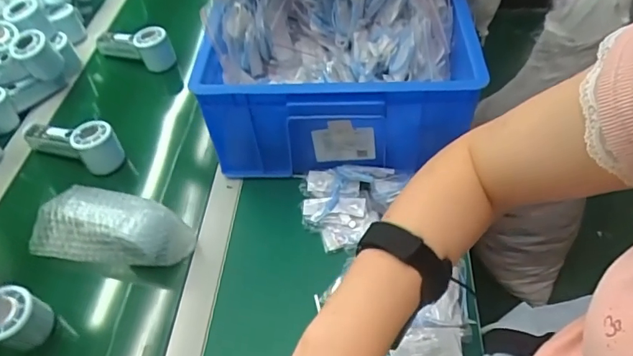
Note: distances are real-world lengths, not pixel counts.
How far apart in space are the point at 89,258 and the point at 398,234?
1.401ft

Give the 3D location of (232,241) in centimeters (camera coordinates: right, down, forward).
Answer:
(-10.4, 7.8, 58.5)

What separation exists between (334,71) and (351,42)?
6.1cm

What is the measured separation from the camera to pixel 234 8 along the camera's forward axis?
0.624 m

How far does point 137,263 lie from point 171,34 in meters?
1.272

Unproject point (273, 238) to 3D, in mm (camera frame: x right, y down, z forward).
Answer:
(-53, 76, 591)

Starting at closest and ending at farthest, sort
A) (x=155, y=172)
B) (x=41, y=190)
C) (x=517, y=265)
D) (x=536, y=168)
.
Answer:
1. (x=536, y=168)
2. (x=41, y=190)
3. (x=155, y=172)
4. (x=517, y=265)

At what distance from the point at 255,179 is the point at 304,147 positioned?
92 mm

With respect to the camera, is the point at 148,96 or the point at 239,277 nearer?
the point at 239,277

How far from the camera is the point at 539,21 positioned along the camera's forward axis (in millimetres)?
2292

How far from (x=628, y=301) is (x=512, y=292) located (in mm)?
1193

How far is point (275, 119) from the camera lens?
57.5cm

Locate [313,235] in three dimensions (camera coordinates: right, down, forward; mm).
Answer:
(-4, 72, 591)

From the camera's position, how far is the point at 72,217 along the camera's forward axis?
0.589 metres

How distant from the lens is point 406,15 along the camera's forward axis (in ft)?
2.204

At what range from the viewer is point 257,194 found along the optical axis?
637 mm

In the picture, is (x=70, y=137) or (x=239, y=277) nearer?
(x=239, y=277)

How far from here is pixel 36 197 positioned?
81.3cm

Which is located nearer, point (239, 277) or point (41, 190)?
point (239, 277)

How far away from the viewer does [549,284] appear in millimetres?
1287

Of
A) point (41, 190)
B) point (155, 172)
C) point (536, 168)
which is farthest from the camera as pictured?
point (155, 172)

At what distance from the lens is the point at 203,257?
0.628 m

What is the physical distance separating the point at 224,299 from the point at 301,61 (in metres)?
0.335
